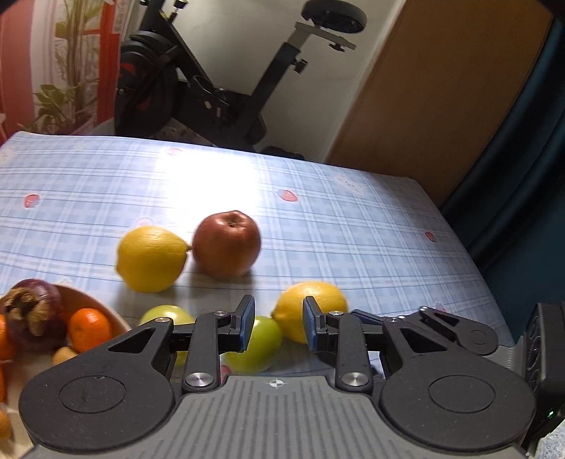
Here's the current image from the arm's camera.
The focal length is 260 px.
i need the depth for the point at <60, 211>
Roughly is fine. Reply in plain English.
The image puts the point at <60, 211> at a depth of 23 cm.

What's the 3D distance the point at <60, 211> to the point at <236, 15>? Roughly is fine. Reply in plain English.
As the crow flies, the point at <60, 211> to the point at <236, 15> is 112 cm.

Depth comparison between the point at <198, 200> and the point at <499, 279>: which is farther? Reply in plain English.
In this photo, of the point at <198, 200> and the point at <499, 279>, the more distant one is the point at <499, 279>.

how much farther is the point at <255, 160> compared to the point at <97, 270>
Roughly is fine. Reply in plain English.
The range offset of the point at <255, 160> beyond the point at <97, 270> is 19 cm.

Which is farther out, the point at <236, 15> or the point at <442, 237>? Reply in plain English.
Of the point at <236, 15> and the point at <442, 237>, the one with the larger depth is the point at <236, 15>.

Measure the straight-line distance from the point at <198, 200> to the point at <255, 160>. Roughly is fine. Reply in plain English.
In the real scene, the point at <198, 200> and the point at <255, 160> are separated by 14 cm, point to point.

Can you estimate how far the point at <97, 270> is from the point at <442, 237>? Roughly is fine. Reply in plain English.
In the real scene, the point at <442, 237> and the point at <97, 270> are separated by 53 cm, point to point.

